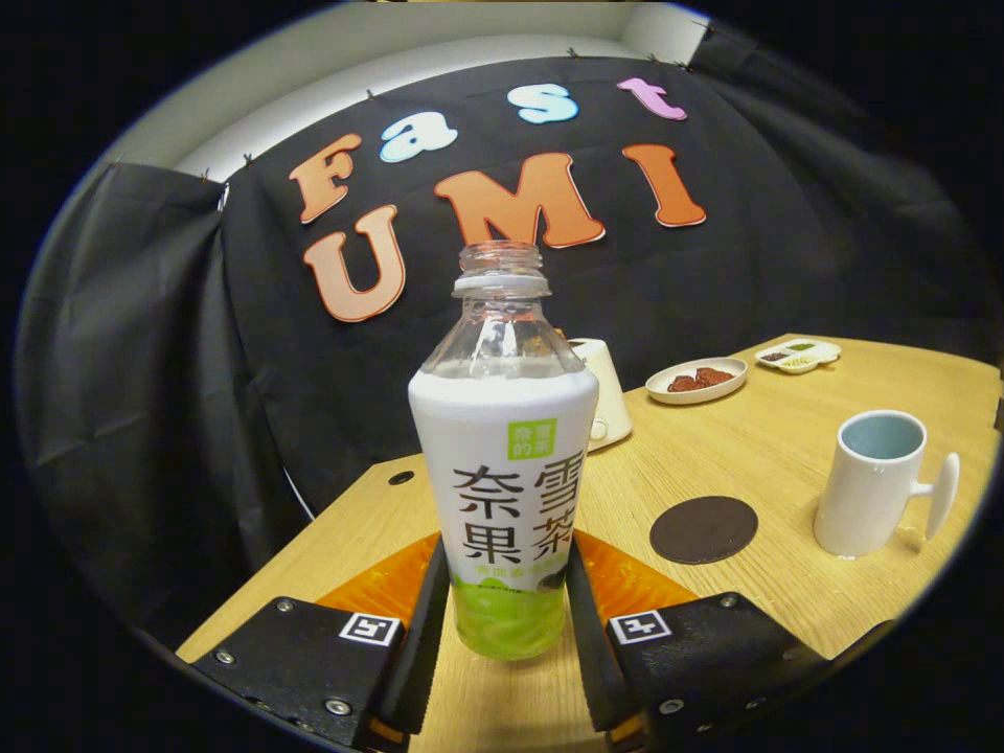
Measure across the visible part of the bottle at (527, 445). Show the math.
Actual span ≈ 4.8 cm
Endpoints: (427, 467), (588, 433)
Apparent span = √((588 − 427)² + (467 − 433)²) = 165 px
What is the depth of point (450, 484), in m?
0.094
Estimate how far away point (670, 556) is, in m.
0.204
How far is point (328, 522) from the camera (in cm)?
44.5
